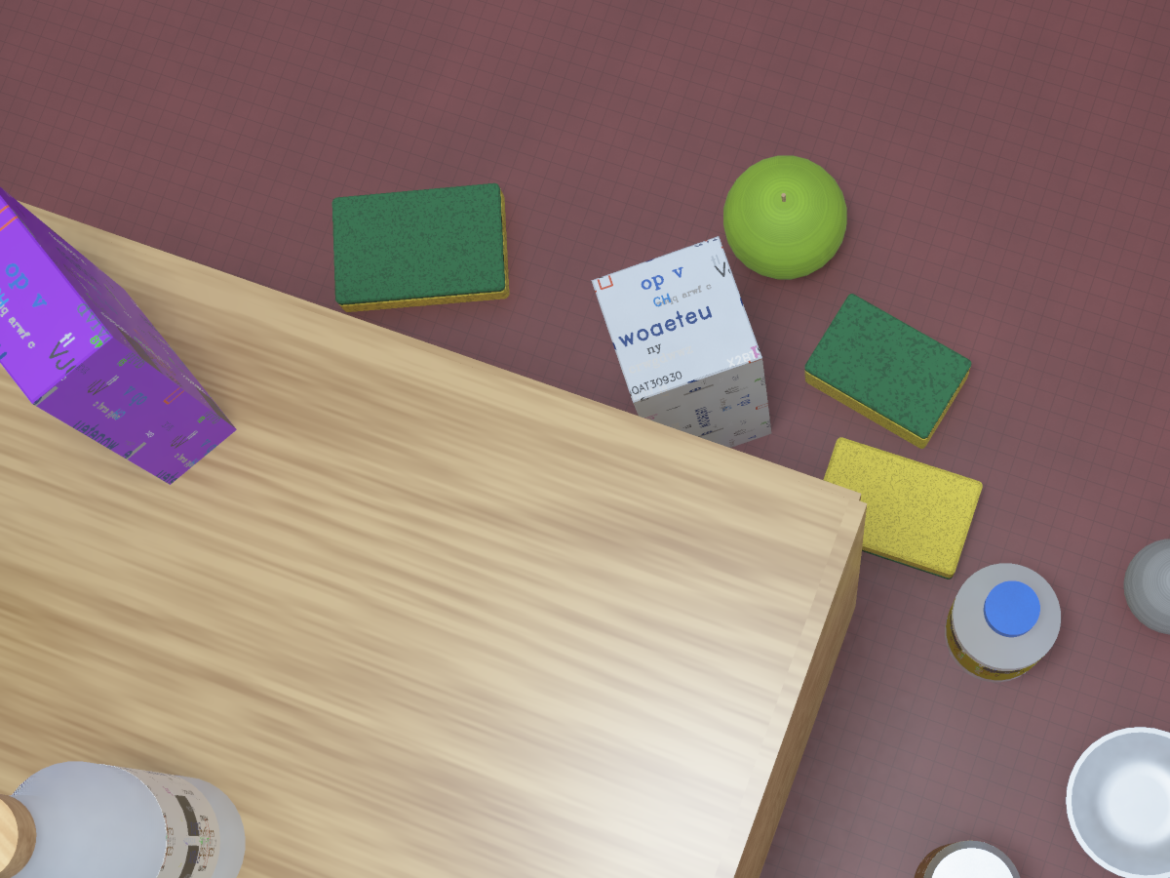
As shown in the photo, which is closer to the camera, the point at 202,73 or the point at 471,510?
the point at 471,510

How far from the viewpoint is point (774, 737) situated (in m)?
0.916

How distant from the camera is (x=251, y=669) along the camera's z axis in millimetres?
949

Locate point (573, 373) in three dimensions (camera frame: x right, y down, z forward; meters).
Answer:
(-0.007, -0.042, 1.346)

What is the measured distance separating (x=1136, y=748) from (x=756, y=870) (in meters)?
0.253

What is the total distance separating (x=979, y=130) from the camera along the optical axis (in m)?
1.348

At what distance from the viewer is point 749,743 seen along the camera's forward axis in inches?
36.12

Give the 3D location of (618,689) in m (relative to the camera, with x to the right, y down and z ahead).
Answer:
(0.015, 0.110, 0.928)

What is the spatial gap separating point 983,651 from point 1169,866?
7.01 inches

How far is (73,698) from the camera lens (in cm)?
95.5

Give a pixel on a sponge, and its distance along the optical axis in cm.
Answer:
[907, 506], 128.0 cm

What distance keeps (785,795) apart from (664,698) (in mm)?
320

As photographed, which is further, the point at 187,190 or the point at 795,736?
the point at 187,190

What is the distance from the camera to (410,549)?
3.122 ft

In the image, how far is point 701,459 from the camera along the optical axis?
945 millimetres

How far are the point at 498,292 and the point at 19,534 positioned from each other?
17.58 inches

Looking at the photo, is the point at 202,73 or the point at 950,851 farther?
the point at 202,73

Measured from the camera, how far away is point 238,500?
3.166 feet
